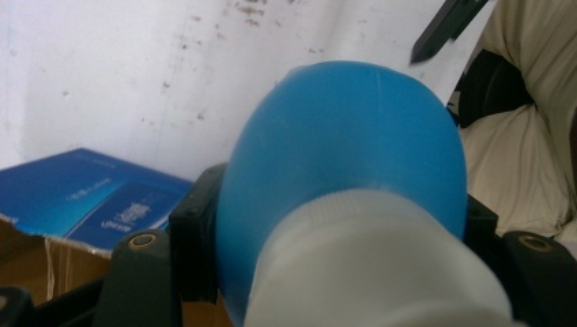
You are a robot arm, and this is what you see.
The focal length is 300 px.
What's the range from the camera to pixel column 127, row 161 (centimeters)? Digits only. 35.6
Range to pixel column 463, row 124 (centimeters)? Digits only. 59.0
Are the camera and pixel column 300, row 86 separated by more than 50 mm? Yes.
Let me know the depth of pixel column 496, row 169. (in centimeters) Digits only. 46.3
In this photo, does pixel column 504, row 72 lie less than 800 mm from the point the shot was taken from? Yes.
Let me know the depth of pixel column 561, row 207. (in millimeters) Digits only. 426
